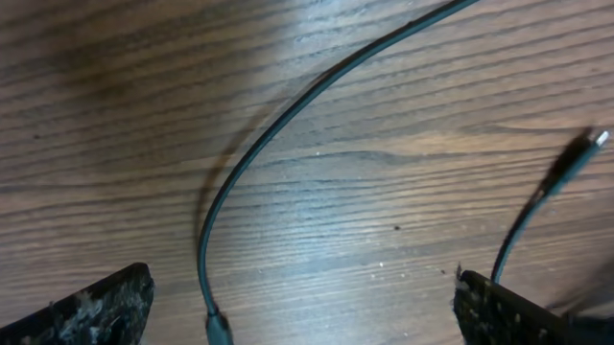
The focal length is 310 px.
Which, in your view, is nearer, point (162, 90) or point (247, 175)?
point (162, 90)

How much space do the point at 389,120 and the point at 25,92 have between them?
0.489ft

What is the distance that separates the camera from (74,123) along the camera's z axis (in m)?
0.126

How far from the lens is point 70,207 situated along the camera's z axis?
0.144m

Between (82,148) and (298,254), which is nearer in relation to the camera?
(82,148)

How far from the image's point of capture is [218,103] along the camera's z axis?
131 millimetres

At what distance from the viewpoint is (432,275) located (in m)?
0.202

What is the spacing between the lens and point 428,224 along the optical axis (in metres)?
0.180

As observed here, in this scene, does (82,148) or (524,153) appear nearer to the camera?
(82,148)

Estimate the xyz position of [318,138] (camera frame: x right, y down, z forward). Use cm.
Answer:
(0.5, -1.6, 14.5)

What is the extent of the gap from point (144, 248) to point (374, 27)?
0.153m

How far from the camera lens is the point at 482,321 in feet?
0.268

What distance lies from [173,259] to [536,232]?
0.723ft

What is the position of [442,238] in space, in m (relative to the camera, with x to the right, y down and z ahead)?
(0.081, 0.039, 0.187)

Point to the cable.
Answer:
(255, 149)

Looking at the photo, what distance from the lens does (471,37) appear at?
0.132 meters

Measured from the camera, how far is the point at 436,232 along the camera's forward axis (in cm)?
18.4

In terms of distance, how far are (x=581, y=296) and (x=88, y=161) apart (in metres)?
0.339
